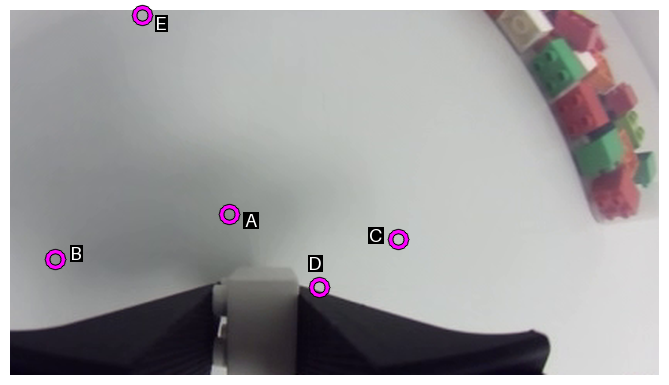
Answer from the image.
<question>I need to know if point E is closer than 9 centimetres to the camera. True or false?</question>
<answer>False</answer>
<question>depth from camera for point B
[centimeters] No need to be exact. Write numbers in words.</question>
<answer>Twelve centimetres</answer>
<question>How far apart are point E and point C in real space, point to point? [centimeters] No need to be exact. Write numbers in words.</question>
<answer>Eighteen centimetres</answer>
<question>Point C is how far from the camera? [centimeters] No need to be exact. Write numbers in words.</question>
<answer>Sixteen centimetres</answer>
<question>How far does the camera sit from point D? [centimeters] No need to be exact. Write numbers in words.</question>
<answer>Fifteen centimetres</answer>
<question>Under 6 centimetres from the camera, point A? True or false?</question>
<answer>False</answer>
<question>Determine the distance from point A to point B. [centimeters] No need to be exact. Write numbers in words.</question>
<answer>Eight centimetres</answer>
